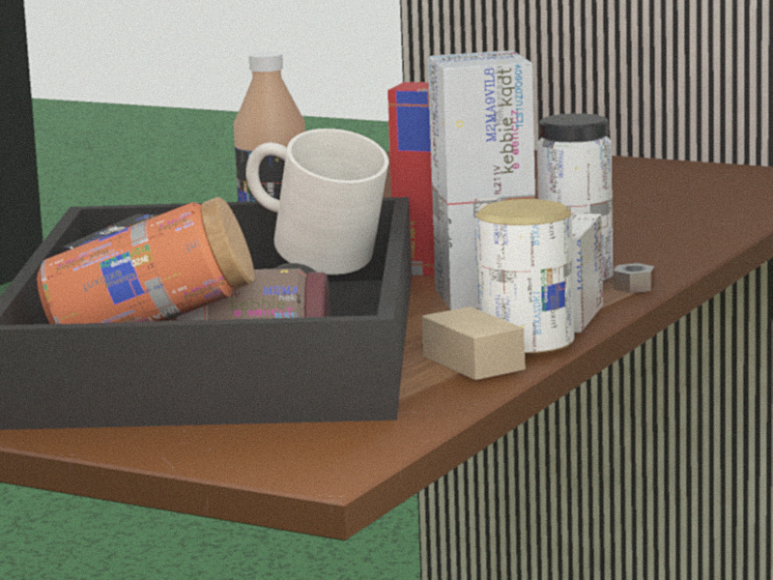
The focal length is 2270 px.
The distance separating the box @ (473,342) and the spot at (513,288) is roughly 0.2 ft.
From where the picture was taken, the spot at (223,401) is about 5.3 ft away.
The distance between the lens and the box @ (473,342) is 5.6 ft.
